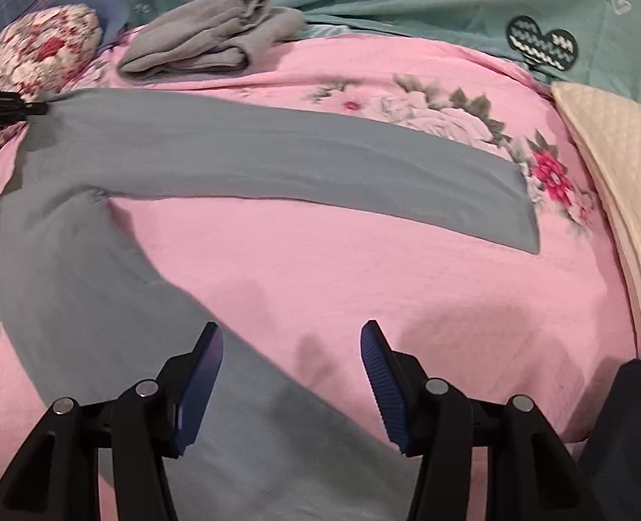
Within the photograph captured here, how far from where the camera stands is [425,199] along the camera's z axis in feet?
0.807

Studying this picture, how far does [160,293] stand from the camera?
0.198 m

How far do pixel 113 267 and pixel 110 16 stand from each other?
2.283 ft

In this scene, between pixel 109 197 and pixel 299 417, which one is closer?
pixel 299 417

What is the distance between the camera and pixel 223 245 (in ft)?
0.738

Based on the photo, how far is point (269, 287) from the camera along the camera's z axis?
208 millimetres

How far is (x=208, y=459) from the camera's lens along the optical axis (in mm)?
142

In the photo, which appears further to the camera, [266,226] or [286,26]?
[286,26]

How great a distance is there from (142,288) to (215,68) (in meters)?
0.296

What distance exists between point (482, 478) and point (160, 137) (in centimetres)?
41.8

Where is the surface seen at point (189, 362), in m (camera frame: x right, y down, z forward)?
(-0.039, 0.031, 0.084)

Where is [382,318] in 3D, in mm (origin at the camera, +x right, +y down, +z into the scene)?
(41, 38, 198)

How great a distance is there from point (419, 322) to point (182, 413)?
0.165 metres

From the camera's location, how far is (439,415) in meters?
0.066

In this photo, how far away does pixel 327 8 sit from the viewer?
40.0 centimetres

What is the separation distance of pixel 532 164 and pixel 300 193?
268 millimetres

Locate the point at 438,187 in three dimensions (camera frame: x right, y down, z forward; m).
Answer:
(0.105, -0.063, 0.252)

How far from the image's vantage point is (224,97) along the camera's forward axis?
0.330 metres

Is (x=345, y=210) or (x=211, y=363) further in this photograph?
(x=345, y=210)

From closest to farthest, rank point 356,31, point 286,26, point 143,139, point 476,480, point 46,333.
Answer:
point 476,480 < point 46,333 < point 143,139 < point 286,26 < point 356,31

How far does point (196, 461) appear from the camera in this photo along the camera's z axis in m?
0.140

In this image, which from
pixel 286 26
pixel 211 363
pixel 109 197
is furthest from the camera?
pixel 286 26

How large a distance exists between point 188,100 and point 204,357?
13.90 inches
